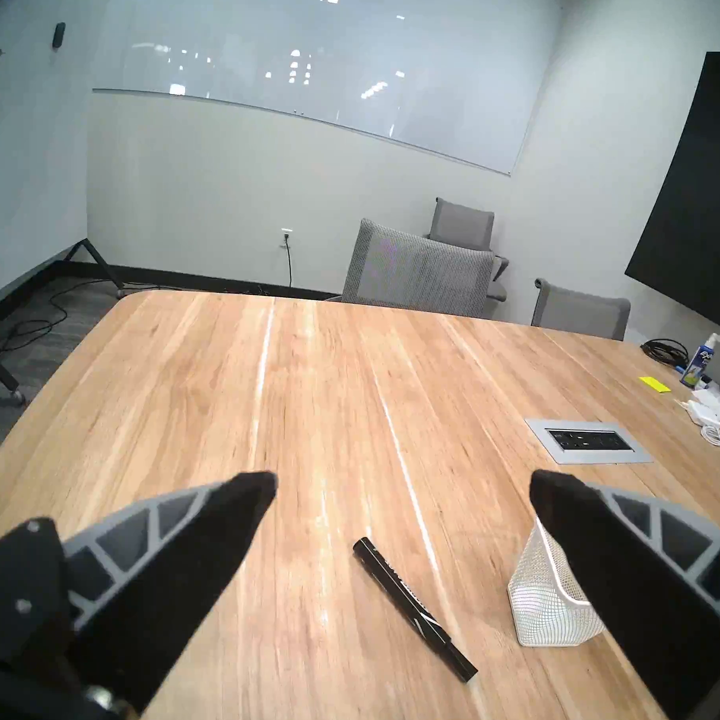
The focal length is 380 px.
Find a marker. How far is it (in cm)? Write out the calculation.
Location: (407, 602)
Edge pixels: (356, 542), (470, 678)
Span in the image = √((470 − 356)² + (678 − 542)²) = 177 px
Physical span ≈ 16.2 cm
Distance = focal length × physical span / span in the image = 380 × 16.2 / 177 = 34.8 cm
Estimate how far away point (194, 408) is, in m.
0.518
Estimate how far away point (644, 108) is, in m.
1.546
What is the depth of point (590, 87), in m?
1.885
